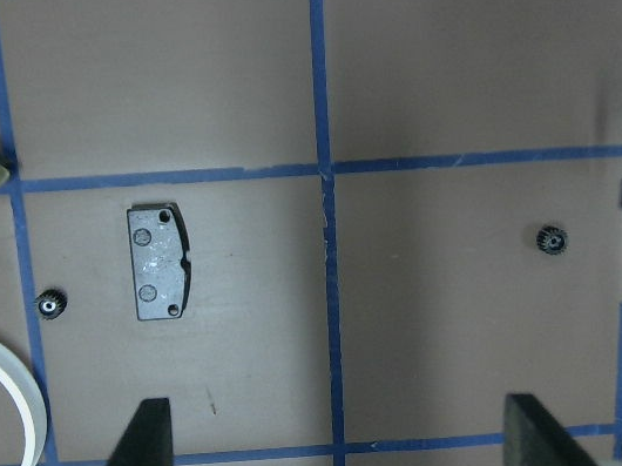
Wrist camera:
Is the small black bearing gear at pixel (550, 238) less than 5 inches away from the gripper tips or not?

no

